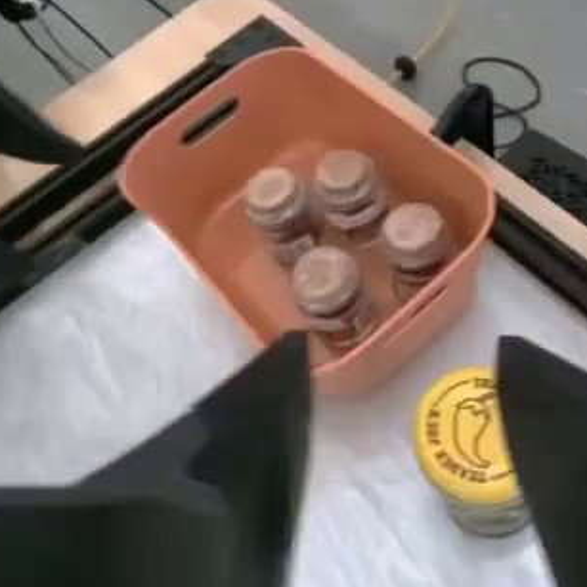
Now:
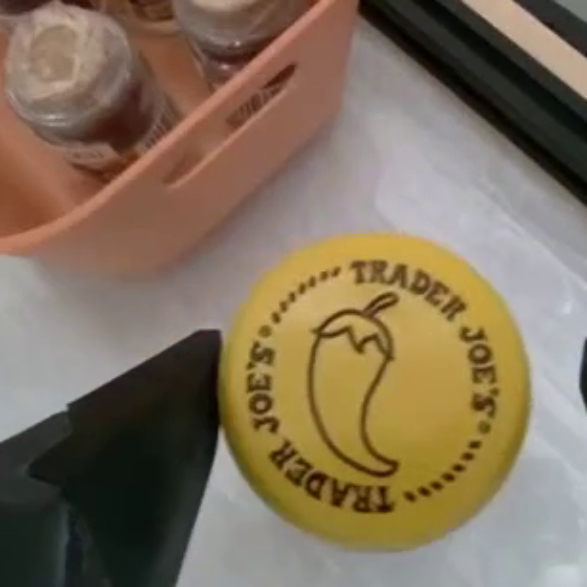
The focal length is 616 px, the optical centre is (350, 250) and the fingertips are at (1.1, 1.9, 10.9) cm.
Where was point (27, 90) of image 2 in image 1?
[304, 291]
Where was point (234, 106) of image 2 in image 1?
[418, 305]
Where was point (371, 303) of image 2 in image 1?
[482, 396]
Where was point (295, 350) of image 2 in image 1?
[449, 416]
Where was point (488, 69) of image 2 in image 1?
[565, 272]
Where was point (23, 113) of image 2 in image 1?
[299, 302]
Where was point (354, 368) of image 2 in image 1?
[473, 423]
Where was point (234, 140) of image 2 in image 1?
[416, 320]
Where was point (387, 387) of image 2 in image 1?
[486, 431]
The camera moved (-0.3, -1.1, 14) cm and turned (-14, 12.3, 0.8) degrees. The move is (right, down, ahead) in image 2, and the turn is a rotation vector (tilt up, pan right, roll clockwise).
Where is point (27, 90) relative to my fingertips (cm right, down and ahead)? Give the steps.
Same point in image 1: (304, 291)
Lens distortion: small
With the camera's turn undone = (304, 291) rotated by (14, -12.3, -0.8) degrees = (164, 139)
Disparity in x = 164 - 27 = 137 px
Pixels from centre = 164 - 350 = -186 px
Depth = (focal length * move right - pixels from centre * move ahead) / disparity = (616 * (-0.3) - (-186) * 14) / 137 = (-184.8 - (-2604)) / 137 = 2419.2 / 137 = 17.7 cm
Right of the camera = (x - centre x) * depth / focal length = (27 - 350) * 17.7 / 616 = -9.3 cm
Down from the camera = (y - centre y) * depth / focal length = (90 - 250) * 17.7 / 616 = -4.6 cm
From the fingertips = (right, down, depth) - fingertips = (-9.3, -4.6, 17.7) - (1.1, 1.9, 10.9) = (-10.4, -6.5, 6.8) cm
Would closing now pinch that exact spot? no
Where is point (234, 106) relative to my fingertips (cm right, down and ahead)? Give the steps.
Same point in image 1: (418, 305)
Lens distortion: too large to triangulate
Depth by eye ≈ 14.6 cm
Right of the camera = (x - centre x) * depth / focal length = (234 - 350) * 14.6 / 616 = -2.7 cm
Down from the camera = (y - centre y) * depth / focal length = (106 - 250) * 14.6 / 616 = -3.4 cm
From the fingertips = (right, down, depth) - fingertips = (-2.7, -3.4, 14.6) - (1.1, 1.9, 10.9) = (-3.8, -5.3, 3.7) cm
Would closing now pinch that exact spot? no
